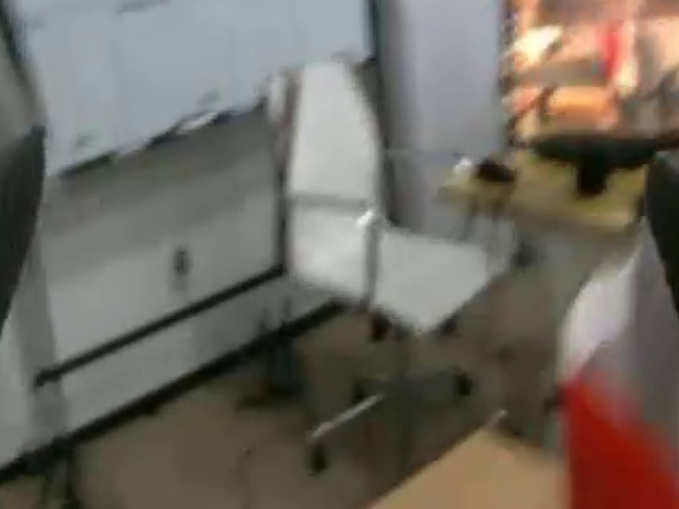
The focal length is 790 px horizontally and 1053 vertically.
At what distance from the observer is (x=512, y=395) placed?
2.776m

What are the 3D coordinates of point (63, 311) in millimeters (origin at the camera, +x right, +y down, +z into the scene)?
(-1011, 155, 2817)

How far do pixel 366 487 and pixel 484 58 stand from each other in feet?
6.128

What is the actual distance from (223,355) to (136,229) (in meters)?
0.541

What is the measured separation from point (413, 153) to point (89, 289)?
60.65 inches

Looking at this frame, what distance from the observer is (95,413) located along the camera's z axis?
288.6 cm

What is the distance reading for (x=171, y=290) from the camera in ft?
10.146

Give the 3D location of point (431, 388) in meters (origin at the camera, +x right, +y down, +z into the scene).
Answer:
(0.326, 0.358, 2.900)

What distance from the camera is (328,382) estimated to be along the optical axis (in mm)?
3040

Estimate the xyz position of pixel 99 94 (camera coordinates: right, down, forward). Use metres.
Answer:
(-0.844, -0.424, 2.672)

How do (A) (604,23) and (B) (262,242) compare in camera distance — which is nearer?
(A) (604,23)

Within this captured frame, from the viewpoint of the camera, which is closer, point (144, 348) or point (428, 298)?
point (428, 298)

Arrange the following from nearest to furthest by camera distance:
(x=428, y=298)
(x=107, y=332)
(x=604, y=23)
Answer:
(x=604, y=23) < (x=428, y=298) < (x=107, y=332)

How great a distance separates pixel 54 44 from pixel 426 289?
1379 mm

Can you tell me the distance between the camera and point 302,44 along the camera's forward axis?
3.245 meters

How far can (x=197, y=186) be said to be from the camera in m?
3.116

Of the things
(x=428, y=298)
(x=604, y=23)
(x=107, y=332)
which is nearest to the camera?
(x=604, y=23)

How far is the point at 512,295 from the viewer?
3395 millimetres

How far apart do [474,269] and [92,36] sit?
4.668 feet

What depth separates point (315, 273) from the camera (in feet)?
7.793

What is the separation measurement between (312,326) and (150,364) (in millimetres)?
750

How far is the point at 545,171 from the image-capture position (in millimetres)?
1805
